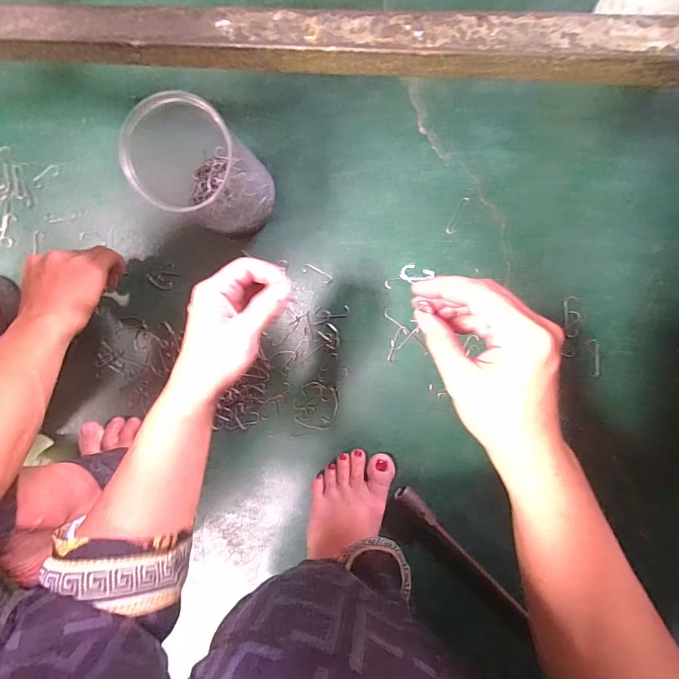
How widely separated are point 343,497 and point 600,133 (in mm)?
482

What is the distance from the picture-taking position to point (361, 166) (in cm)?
45.1

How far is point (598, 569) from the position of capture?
220 mm

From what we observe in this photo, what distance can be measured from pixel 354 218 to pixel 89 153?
1.179 feet

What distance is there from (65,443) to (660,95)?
811mm

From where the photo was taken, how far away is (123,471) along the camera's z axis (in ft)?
0.923

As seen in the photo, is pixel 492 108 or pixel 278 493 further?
pixel 278 493

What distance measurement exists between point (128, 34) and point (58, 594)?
406mm

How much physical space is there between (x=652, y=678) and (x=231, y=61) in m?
0.484

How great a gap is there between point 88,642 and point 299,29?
0.410 meters

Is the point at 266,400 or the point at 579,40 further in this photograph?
the point at 266,400

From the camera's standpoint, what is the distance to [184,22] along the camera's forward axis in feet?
0.997

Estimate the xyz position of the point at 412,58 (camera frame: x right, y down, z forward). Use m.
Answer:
(0.053, -0.205, 0.284)

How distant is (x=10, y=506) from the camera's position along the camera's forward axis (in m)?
0.314

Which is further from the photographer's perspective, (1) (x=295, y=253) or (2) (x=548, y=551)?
(1) (x=295, y=253)

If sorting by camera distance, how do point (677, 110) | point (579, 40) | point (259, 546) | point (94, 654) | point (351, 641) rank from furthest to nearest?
point (259, 546), point (677, 110), point (579, 40), point (94, 654), point (351, 641)

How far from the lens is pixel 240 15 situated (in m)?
0.296

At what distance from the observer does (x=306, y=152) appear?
1.510 ft

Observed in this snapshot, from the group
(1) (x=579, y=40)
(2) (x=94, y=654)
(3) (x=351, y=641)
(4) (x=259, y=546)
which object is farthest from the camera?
(4) (x=259, y=546)

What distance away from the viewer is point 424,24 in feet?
0.907

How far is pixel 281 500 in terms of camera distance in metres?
0.491

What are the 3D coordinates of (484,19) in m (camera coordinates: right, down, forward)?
(0.100, -0.221, 0.270)

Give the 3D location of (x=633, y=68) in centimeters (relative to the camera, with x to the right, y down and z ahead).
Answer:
(20.0, -18.4, 26.5)
